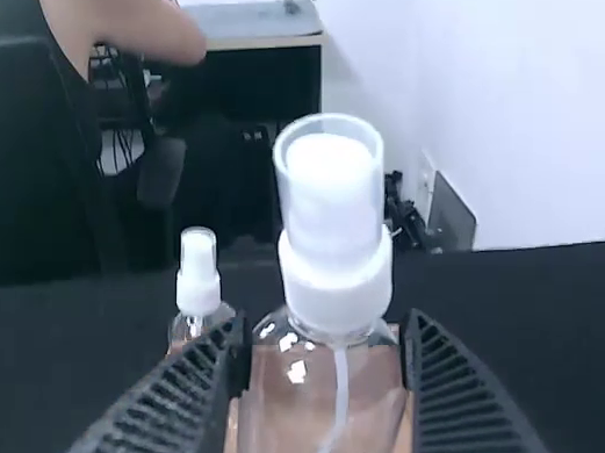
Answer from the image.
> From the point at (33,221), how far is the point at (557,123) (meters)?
0.79 m
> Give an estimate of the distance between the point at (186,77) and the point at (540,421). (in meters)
1.10 m
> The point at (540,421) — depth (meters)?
0.32 m
